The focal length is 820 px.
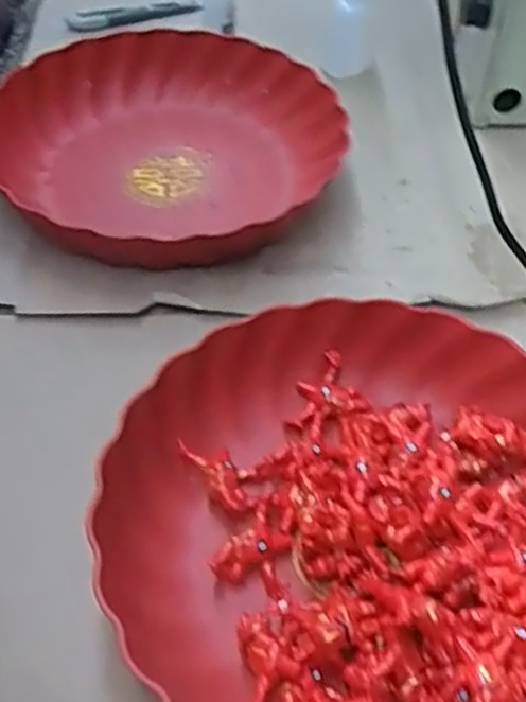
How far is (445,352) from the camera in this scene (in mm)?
450

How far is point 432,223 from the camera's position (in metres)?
0.579

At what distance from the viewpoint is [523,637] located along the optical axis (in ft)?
1.115

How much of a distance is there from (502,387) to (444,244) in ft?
0.504

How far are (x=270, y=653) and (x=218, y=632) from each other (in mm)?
38

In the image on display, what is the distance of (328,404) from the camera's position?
1.449ft

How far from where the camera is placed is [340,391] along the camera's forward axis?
17.60 inches

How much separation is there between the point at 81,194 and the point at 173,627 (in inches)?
13.44

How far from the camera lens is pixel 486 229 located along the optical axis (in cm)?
58.0

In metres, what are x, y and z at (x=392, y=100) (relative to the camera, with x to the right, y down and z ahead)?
(0.108, -0.209, 0.682)

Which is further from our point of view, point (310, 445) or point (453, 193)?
point (453, 193)

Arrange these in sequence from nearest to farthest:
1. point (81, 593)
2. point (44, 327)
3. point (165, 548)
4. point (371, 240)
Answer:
point (165, 548)
point (44, 327)
point (371, 240)
point (81, 593)

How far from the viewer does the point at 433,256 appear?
0.552 metres

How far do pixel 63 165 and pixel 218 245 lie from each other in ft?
0.551

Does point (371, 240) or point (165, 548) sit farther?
point (371, 240)

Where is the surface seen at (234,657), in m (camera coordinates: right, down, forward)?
(-0.012, 0.137, 0.367)

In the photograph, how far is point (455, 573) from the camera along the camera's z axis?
0.364m

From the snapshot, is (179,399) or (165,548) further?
(179,399)

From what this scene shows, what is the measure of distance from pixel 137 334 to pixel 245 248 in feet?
0.289

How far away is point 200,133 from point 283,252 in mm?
168

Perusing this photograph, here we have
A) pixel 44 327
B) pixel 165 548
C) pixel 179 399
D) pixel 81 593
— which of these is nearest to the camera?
pixel 165 548

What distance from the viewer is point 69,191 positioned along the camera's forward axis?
593 mm

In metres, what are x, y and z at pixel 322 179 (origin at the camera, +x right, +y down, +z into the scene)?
(0.042, -0.119, 0.573)
